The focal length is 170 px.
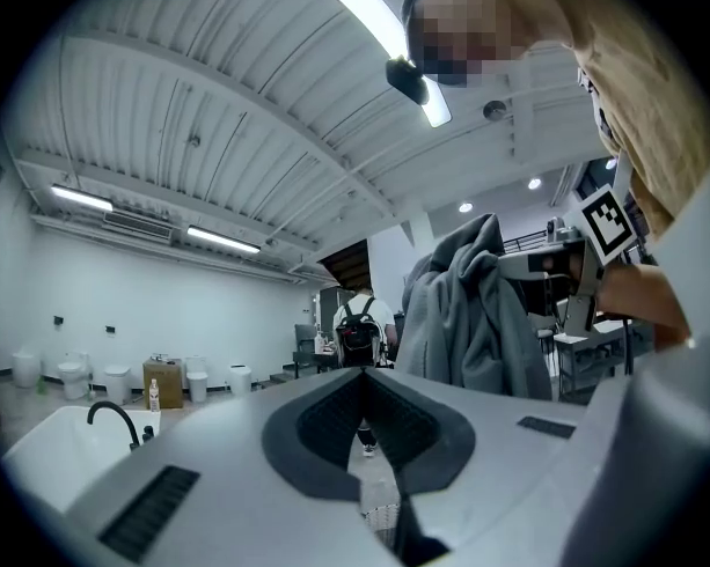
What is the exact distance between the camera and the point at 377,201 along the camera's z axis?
6.862ft

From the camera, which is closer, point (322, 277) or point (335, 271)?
point (335, 271)

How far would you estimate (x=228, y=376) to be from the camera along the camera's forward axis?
2.694 meters

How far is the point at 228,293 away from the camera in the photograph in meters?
3.195

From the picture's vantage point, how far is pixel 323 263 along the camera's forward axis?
3.772 m

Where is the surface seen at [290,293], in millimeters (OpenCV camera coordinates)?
(-1693, 256, 4417)

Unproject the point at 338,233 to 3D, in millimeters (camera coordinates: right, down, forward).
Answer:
(-277, -860, 2911)

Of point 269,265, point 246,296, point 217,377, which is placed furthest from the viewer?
point 269,265

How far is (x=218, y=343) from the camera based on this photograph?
110.69 inches

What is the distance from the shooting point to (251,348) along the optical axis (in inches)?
130.40

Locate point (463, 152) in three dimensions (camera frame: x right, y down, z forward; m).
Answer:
(1.226, -1.500, 1.511)

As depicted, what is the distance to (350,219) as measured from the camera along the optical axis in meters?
2.733

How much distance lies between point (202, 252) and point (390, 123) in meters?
3.807

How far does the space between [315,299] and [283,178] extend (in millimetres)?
3603

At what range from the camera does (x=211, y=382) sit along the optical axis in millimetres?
2492

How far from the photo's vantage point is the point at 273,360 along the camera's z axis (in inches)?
143.34

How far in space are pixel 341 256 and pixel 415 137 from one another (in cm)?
254.4

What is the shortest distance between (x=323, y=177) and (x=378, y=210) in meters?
0.935

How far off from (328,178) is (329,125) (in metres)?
0.670

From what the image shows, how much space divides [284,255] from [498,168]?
3964mm

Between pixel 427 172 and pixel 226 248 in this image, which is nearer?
pixel 427 172

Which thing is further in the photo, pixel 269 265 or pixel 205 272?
pixel 269 265

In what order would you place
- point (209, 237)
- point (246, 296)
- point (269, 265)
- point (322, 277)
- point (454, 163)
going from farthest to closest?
1. point (322, 277)
2. point (269, 265)
3. point (246, 296)
4. point (209, 237)
5. point (454, 163)
